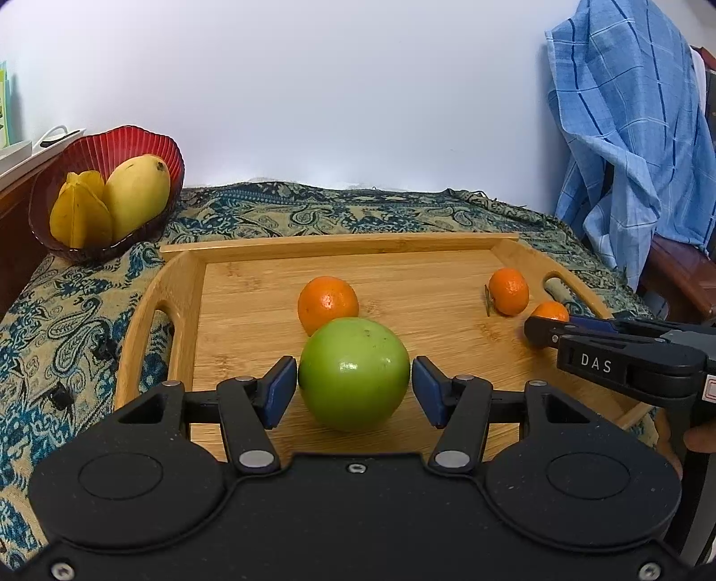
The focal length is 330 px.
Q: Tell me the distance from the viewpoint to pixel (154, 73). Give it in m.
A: 0.406 m.
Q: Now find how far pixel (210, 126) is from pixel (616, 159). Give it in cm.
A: 72.8 cm.
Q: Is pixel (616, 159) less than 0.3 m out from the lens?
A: Nope.
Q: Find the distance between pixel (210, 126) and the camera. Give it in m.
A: 0.490 m.
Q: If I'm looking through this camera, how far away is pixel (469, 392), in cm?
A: 9.2 cm.
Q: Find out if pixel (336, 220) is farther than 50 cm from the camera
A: Nope.
